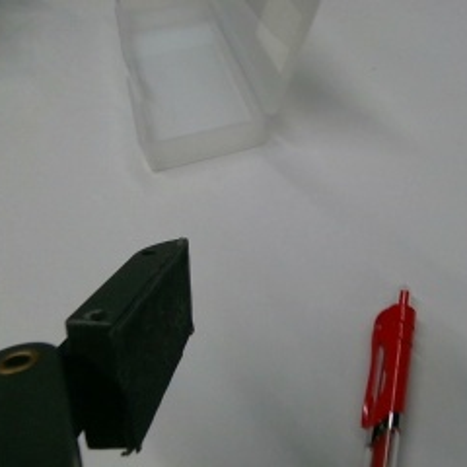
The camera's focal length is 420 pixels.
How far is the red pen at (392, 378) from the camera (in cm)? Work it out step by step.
Real span ≈ 1.4 cm
Edge pixels: (368, 375), (407, 380)
Apparent span = sqrt((407 - 368)^2 + (380 - 375)^2) = 39 px
Depth = focal length * real span / apparent span = 420 * 1.4 / 39 = 15.1 cm
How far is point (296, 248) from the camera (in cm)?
20.6
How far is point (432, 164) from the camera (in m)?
0.240
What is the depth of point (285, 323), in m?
0.182
